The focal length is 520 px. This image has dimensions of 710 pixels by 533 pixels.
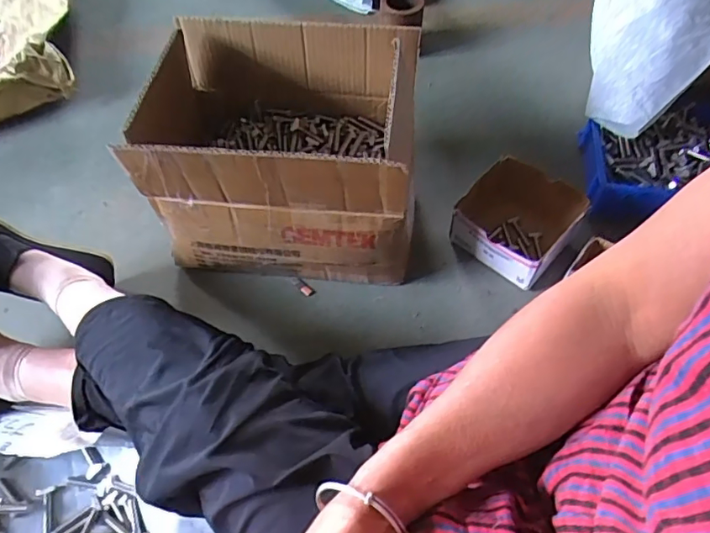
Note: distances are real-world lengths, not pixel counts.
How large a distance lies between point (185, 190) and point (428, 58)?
62.6 cm

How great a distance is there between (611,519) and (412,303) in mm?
526

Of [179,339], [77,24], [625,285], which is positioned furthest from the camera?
[77,24]

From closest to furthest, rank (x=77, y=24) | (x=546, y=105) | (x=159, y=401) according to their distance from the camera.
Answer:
(x=159, y=401)
(x=546, y=105)
(x=77, y=24)

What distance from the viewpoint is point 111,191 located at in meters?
0.902

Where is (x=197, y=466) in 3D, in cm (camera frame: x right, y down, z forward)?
(-11.3, 14.3, 37.1)

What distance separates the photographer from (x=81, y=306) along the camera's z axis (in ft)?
2.036

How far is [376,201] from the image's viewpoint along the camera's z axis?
2.014 ft

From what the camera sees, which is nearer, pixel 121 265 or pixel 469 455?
pixel 469 455

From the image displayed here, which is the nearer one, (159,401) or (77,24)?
(159,401)

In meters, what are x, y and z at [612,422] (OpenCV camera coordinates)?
(0.157, 0.095, 0.316)

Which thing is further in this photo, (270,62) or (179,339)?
(270,62)

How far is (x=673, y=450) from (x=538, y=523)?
155 millimetres

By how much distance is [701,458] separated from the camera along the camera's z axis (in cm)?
19.6

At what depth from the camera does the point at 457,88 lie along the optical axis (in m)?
1.003

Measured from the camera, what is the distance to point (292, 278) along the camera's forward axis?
0.784m

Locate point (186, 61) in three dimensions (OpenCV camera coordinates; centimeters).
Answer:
(-23.2, -28.3, 71.6)

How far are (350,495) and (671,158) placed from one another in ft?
2.427

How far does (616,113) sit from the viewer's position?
0.775m

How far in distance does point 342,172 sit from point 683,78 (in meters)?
0.561

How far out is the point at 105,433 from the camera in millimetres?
570

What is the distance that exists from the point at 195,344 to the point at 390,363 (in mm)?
190

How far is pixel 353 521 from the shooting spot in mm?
303
